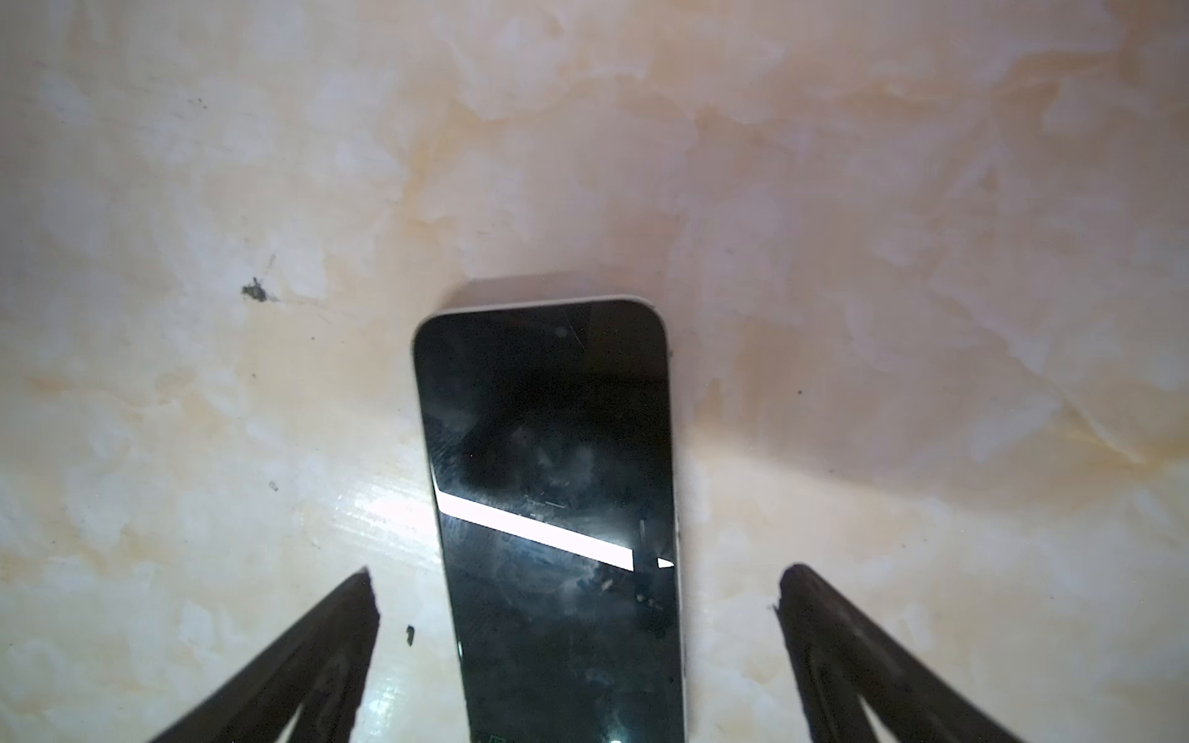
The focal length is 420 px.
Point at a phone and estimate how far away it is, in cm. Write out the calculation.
Location: (542, 385)
Edges: (440, 531), (675, 518)
Size in the image = sqrt((675 - 440)**2 + (531 - 518)**2) = 235 px
Real size ~ 7.0 cm
Distance = focal length * real size / size in the image = 420 * 7.0 / 235 = 12.5 cm
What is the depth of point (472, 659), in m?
0.14
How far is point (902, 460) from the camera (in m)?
0.12
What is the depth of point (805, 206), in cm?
10.7
